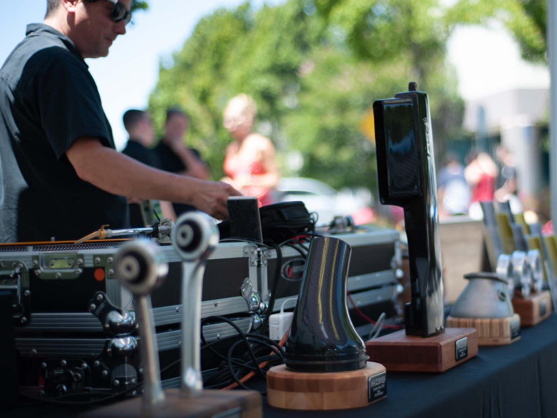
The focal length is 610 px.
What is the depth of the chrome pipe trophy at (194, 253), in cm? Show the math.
Opposite edges: (190, 211), (201, 390)
Physical size ≈ 22.3 cm
Size in pixels = √((201 - 190)² + (390 - 211)²) = 179 px
Depth = focal length · physical size / size in pixels = 610 · 22.3 / 179 = 76.0 cm
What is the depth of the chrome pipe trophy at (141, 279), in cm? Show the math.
Opposite edges: (147, 239), (147, 407)
Physical size ≈ 18.9 cm
Size in pixels = 407 - 239 = 168 px
Depth = focal length · physical size / size in pixels = 610 · 18.9 / 168 = 68.6 cm
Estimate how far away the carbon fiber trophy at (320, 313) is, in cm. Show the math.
Opposite edges: (325, 237), (325, 409)
Physical size ≈ 29.2 cm
Size in pixels = 409 - 237 = 172 px
Depth = focal length · physical size / size in pixels = 610 · 29.2 / 172 = 103.6 cm
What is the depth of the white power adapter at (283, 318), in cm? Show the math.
Opposite edges: (287, 298), (276, 341)
Physical size ≈ 9.3 cm
Size in pixels = √((287 - 276)² + (341 - 298)²) = 44 px
Depth = focal length · physical size / size in pixels = 610 · 9.3 / 44 = 128.9 cm
